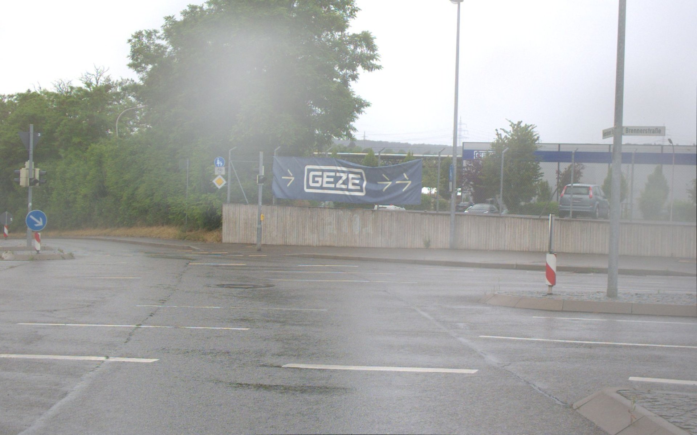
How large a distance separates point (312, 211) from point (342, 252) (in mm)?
6927

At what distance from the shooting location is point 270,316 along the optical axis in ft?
56.1

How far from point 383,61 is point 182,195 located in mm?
14985

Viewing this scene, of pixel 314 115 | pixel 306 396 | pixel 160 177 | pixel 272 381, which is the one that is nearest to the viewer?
pixel 306 396

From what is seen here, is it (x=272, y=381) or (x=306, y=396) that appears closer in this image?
(x=306, y=396)

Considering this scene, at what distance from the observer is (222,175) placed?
5234 centimetres

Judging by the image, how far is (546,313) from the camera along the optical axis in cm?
1805

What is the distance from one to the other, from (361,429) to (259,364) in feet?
11.9

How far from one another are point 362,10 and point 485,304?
107 ft

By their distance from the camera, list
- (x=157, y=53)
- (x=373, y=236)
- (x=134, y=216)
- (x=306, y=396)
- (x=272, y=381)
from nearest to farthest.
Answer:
1. (x=306, y=396)
2. (x=272, y=381)
3. (x=373, y=236)
4. (x=157, y=53)
5. (x=134, y=216)

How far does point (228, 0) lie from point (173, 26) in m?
8.56

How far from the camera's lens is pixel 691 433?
764 centimetres

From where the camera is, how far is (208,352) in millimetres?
12877

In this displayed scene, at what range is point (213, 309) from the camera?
18.1 metres

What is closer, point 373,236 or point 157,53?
point 373,236

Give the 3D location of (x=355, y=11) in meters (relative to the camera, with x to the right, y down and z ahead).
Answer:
(0.36, -8.17, 50.54)

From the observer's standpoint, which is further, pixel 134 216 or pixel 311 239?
pixel 134 216

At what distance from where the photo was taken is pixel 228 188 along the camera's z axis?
52.5 meters

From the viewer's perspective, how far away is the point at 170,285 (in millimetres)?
22898

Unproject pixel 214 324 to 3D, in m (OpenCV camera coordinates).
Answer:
(-1.67, 1.41, 15.77)

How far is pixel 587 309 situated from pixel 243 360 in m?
7.81

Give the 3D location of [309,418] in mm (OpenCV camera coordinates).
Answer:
(-263, 1445, 8822)

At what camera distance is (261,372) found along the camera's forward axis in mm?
11292
